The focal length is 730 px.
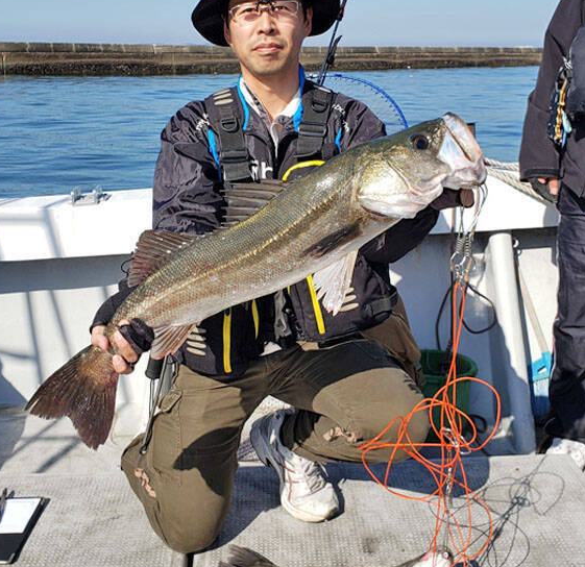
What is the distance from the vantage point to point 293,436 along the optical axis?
358 cm

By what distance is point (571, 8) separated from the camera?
4.32 metres

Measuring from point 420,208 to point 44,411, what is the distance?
1.62 meters

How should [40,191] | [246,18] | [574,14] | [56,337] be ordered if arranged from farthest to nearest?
1. [40,191]
2. [56,337]
3. [574,14]
4. [246,18]

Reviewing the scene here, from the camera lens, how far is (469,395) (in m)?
5.19

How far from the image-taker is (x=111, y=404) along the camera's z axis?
2855 millimetres

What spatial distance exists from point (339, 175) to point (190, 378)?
137 centimetres

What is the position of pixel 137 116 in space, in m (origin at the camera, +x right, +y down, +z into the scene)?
(-4.31, -4.64, 20.38)

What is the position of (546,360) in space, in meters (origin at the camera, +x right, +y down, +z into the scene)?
(1.81, 0.55, 5.23)

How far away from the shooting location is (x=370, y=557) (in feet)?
10.1

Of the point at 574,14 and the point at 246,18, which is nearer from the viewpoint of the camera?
the point at 246,18

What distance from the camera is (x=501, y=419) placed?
5090 millimetres

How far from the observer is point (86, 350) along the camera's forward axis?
2.87 m

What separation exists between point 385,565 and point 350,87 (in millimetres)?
3179

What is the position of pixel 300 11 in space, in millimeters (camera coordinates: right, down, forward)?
(39, -1282, 3491)

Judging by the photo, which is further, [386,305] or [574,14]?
[574,14]

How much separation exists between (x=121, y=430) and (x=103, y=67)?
37.4 metres

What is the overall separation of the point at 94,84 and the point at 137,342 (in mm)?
32043

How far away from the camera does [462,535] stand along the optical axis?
324cm

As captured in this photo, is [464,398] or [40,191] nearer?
[464,398]

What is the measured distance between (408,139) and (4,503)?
2.49 metres

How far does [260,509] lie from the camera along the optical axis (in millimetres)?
3485

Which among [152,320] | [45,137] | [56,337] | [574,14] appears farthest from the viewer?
[45,137]
